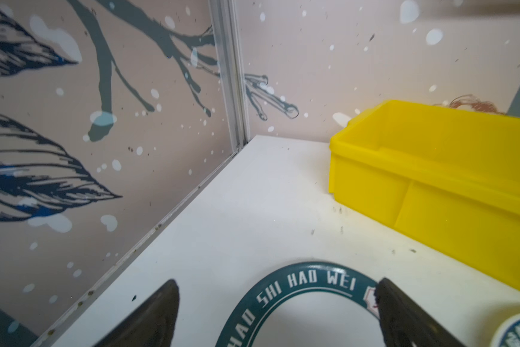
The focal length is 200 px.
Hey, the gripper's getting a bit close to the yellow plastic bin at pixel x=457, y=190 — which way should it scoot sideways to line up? right
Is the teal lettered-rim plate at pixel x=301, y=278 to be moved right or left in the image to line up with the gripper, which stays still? left
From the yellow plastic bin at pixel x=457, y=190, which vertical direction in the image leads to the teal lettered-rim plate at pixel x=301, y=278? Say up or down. down
